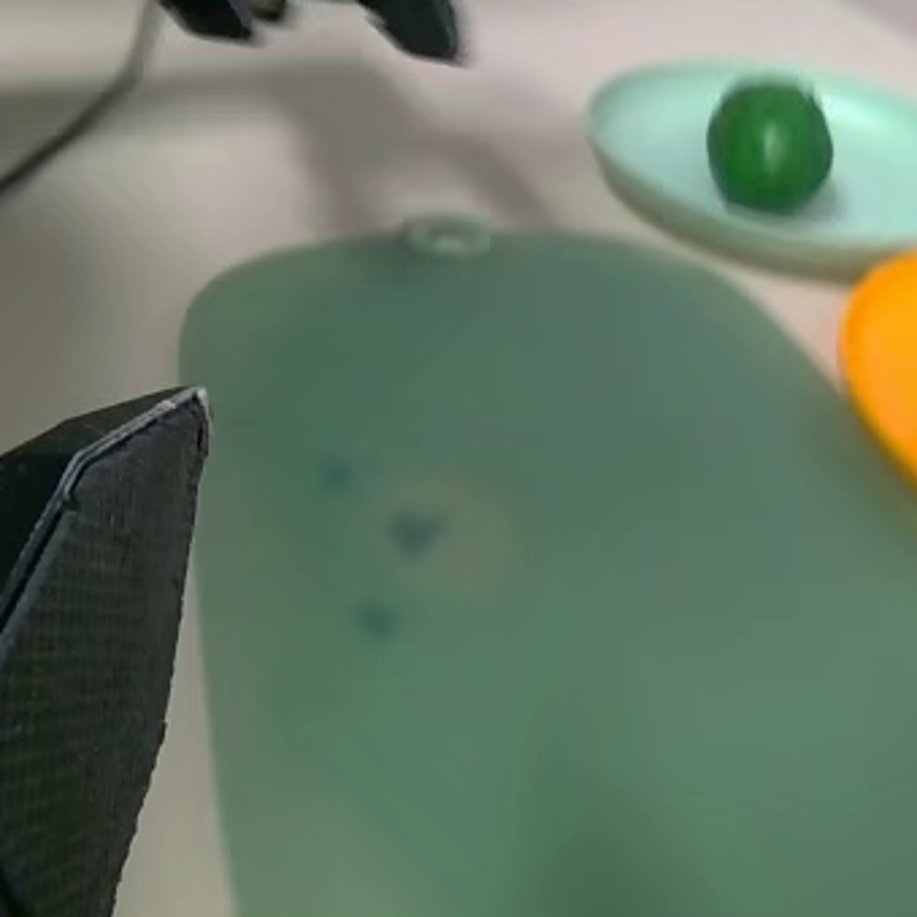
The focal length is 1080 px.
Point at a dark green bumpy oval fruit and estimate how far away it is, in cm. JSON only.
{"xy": [769, 142], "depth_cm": 44.5}
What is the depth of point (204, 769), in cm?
21.7
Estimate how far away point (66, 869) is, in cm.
6.7
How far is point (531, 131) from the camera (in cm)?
51.4
